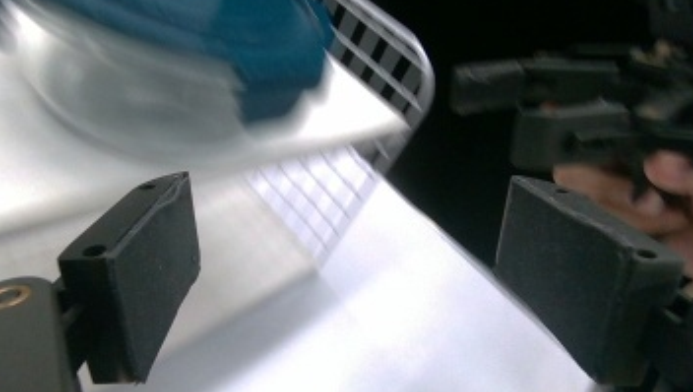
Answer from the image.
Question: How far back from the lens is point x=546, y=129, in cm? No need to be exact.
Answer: It's about 17 centimetres away.

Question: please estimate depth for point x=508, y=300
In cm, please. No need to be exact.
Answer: 59 centimetres.

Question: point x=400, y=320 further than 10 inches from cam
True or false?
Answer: true

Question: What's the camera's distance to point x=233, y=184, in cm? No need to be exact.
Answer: Around 50 centimetres.

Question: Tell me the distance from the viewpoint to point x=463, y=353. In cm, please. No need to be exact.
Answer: It's 48 centimetres away.

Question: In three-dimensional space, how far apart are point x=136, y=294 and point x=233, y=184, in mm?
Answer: About 431 millimetres apart.

